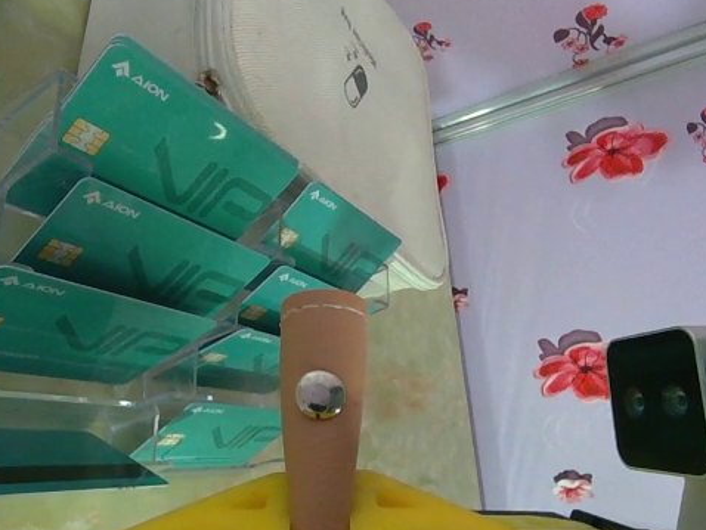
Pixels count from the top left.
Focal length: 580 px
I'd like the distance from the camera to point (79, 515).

22.4 cm

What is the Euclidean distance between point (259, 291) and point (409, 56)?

29.7 cm

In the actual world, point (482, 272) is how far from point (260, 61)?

60.4 cm

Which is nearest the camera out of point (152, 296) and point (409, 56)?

point (152, 296)

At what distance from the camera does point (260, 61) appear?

24.9 cm

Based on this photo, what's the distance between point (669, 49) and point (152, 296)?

75.9 cm

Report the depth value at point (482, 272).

80.5 cm

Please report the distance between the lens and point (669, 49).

74.1 cm

